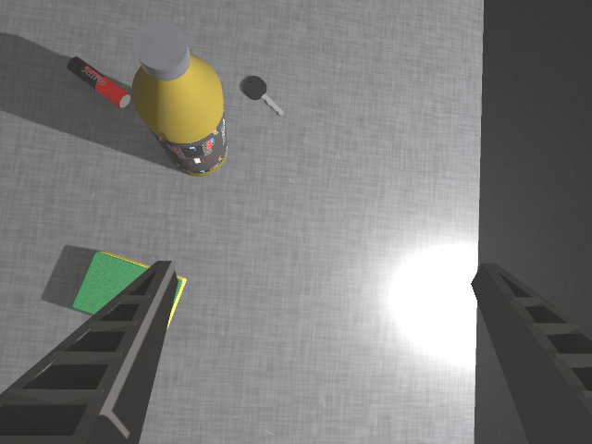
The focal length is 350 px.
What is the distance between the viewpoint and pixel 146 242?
1.246 feet

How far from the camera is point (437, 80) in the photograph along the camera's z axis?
45.7 centimetres

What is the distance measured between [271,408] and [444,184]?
1.099 feet

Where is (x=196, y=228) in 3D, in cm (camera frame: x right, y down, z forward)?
(-11.0, 0.7, 39.0)

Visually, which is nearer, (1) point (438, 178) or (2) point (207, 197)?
(2) point (207, 197)

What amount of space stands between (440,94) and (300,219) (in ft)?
0.815

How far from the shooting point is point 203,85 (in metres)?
0.243

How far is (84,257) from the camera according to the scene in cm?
36.9

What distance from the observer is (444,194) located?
1.453 feet

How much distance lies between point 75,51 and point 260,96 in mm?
206

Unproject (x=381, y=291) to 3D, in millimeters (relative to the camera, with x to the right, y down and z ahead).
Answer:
(101, 83, 417)

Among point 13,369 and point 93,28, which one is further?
point 93,28

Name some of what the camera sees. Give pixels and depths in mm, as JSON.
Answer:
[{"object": "key", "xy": [259, 92], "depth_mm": 413}, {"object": "sponge", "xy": [111, 281], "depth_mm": 342}, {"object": "bottle", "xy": [179, 100], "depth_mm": 236}, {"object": "battery", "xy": [98, 81], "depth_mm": 370}]

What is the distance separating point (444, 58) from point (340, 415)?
0.460m

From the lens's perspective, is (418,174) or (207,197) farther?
(418,174)

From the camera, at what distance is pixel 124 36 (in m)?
0.397

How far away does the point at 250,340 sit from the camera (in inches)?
15.26

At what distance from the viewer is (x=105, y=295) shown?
340mm
